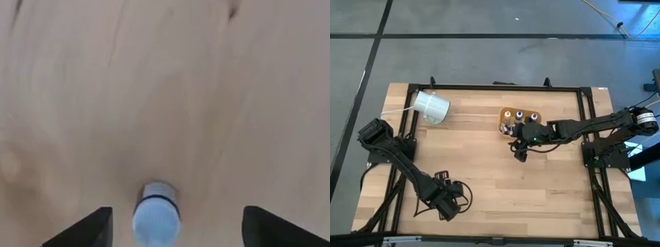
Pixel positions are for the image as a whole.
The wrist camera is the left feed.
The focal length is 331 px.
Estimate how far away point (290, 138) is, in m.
0.146
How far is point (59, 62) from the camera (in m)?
0.143
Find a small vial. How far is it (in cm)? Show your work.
Pixel: (156, 218)
Opposite edges: (132, 217), (179, 217)
Apparent span = 179 - 132 = 47 px
True span ≈ 1.7 cm
Depth = focal length × true span / apparent span = 331 × 1.7 / 47 = 12.0 cm
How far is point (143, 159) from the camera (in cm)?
15.0
